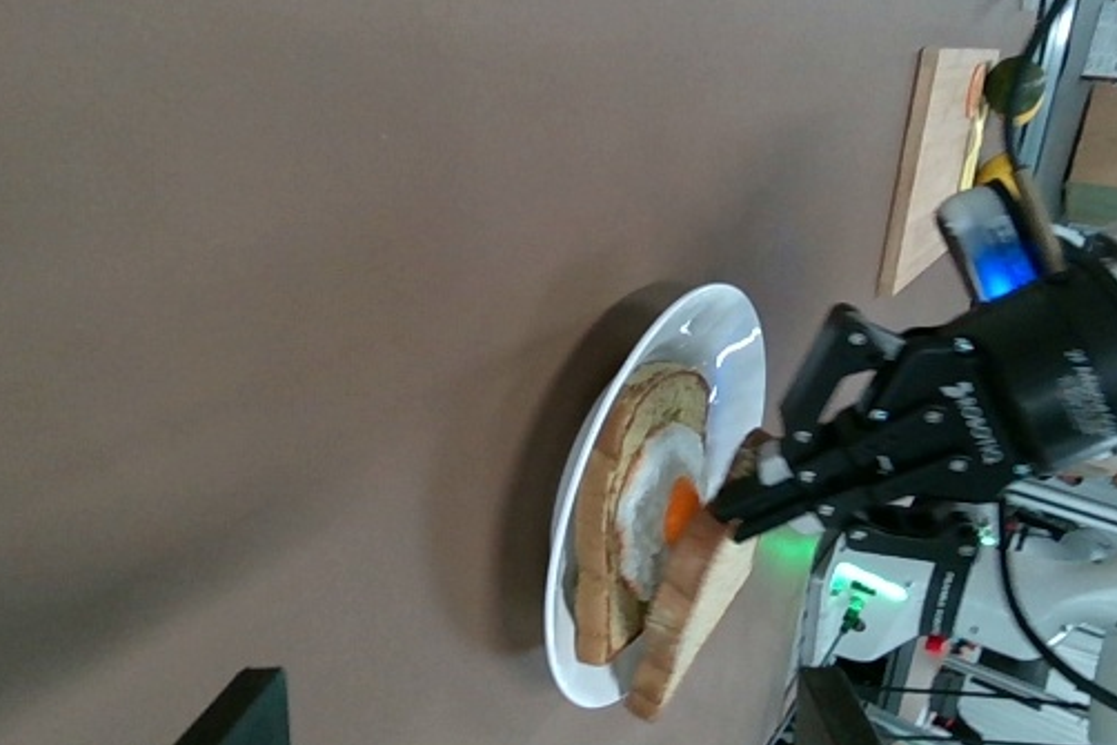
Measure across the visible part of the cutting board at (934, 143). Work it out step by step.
Actual size ≈ 24.7 cm
Edge pixels: (894, 291), (961, 49)
Size in the image = sqrt((961 - 894)^2 + (291 - 49)^2) = 251 px
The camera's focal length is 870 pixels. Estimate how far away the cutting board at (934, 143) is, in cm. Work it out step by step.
Distance = focal length * actual size / size in the image = 870 * 24.7 / 251 = 85.6 cm
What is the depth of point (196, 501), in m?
0.231
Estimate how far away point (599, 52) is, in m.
0.341
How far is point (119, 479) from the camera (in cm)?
20.9
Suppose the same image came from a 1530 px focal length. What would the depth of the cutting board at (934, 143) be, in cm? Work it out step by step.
Distance = focal length * actual size / size in the image = 1530 * 24.7 / 251 = 150.6 cm
